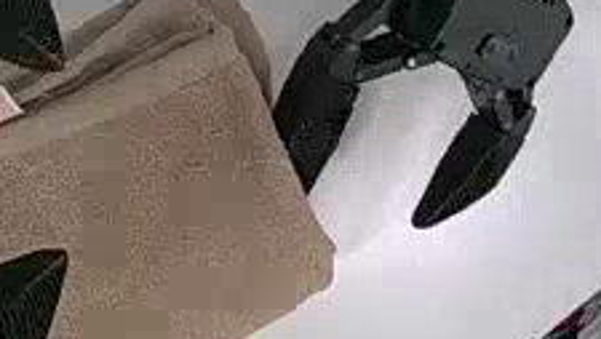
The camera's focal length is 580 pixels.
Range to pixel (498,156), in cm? 34.8
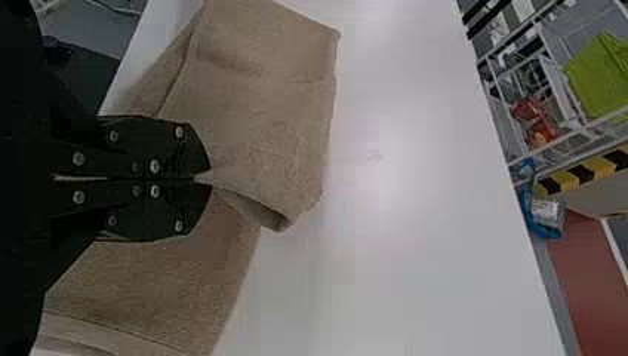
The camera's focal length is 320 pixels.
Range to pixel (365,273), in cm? 34.2
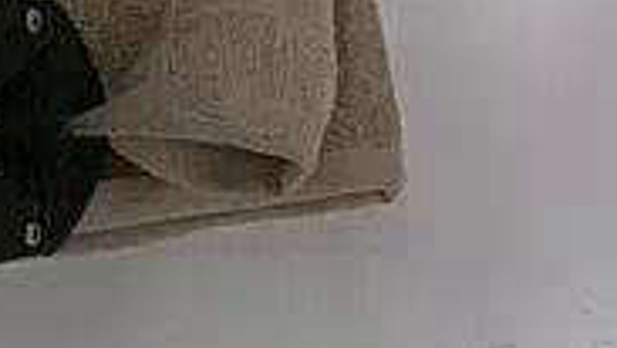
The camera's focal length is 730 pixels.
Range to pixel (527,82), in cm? 30.4
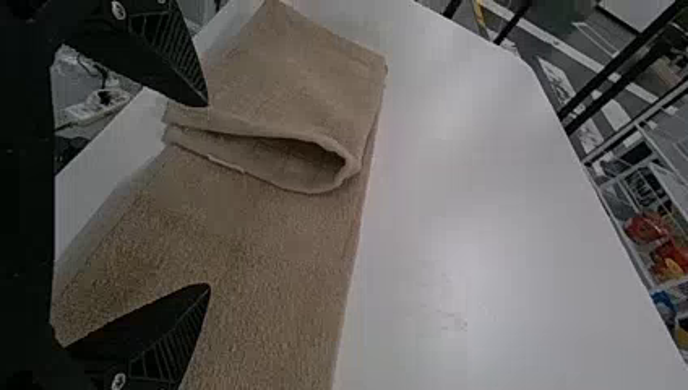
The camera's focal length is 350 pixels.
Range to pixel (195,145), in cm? 27.5
